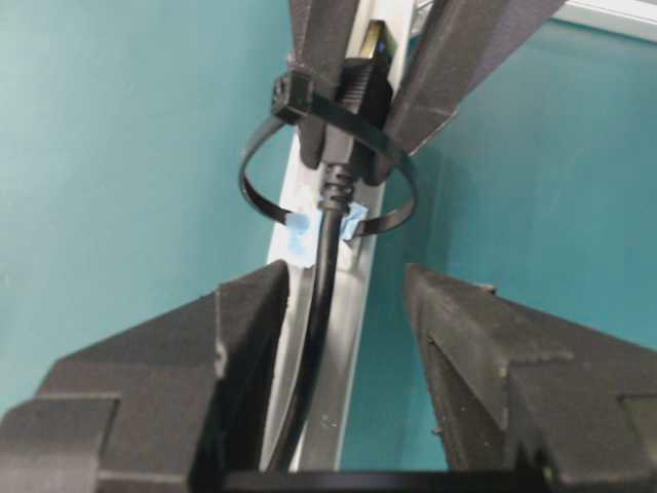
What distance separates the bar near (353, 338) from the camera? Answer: The scene depth at the bar near (353, 338) is 18.4 cm.
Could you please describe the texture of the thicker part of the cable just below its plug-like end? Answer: It has raised rings, giving it a ribbed look.
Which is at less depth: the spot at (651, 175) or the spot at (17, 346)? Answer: When the spot at (651, 175) and the spot at (17, 346) are compared by distance to the camera, the closer is the spot at (17, 346).
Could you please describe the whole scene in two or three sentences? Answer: A black cable with a plug-like end runs along a pale metal strip over a teal surface, with a black cable tie looped around them. Dark gripper fingers reach in from the top, and more dark gripper parts fill the bottom of the view. Small pieces of light blue material sit on the strip near the loop.
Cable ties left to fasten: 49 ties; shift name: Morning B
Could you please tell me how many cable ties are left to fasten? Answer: 49 ties
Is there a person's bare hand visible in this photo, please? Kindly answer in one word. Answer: No
